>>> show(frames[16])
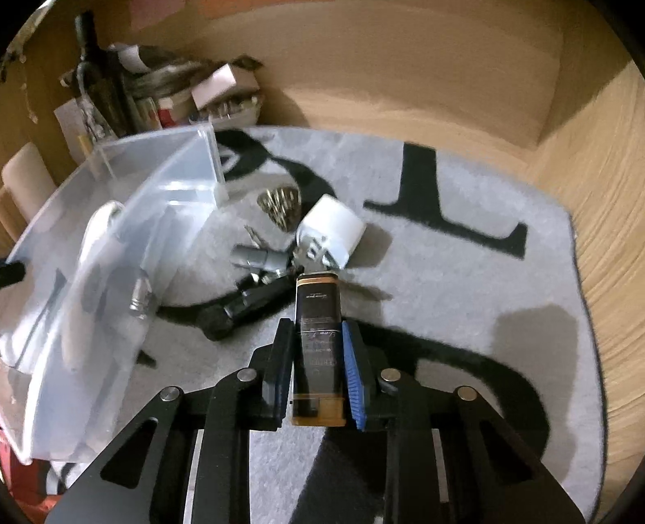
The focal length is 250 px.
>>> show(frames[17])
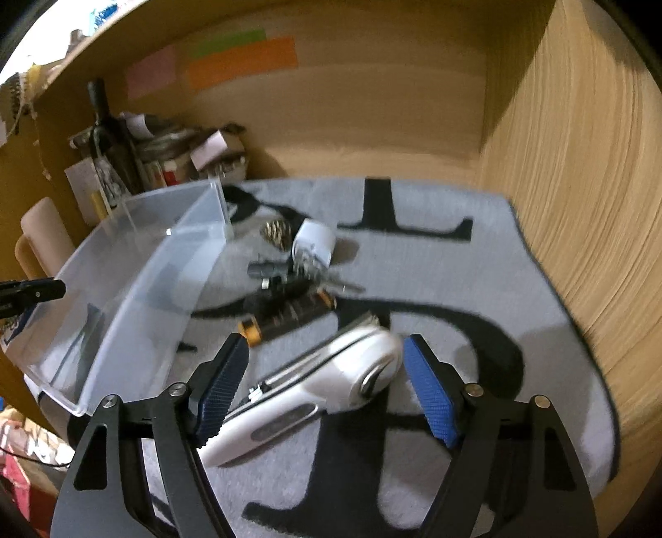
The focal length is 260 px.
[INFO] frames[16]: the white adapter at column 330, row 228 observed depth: 156 millimetres.
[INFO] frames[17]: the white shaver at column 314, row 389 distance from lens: 132 millimetres.
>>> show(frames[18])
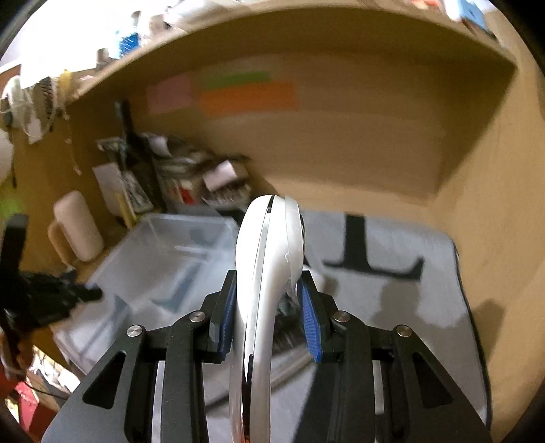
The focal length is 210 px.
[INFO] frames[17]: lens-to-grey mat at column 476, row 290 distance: 213 millimetres.
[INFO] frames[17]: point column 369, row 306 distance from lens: 212 millimetres.
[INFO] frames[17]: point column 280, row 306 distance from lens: 203 millimetres.
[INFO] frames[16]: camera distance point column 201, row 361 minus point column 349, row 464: 33 millimetres.
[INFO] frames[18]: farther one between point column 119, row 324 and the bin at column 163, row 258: The bin at column 163, row 258.
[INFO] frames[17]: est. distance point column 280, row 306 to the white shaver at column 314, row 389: 86 millimetres.
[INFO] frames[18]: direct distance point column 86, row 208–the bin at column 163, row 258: 229 millimetres.
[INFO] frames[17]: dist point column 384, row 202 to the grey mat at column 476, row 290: 177 millimetres.
